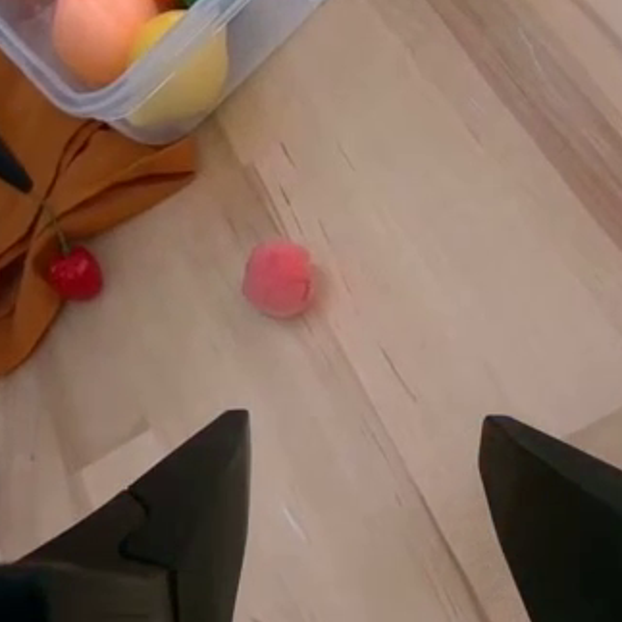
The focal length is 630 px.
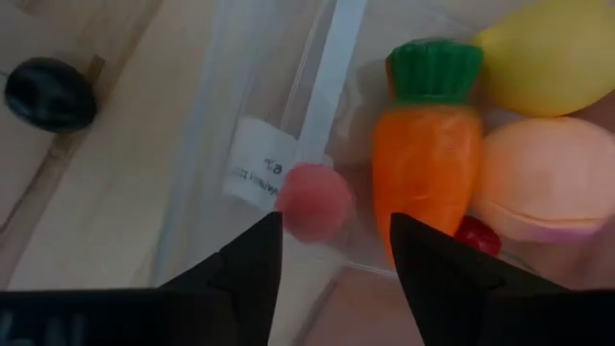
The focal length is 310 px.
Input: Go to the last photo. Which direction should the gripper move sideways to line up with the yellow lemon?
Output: right
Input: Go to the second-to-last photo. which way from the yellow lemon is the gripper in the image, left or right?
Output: right
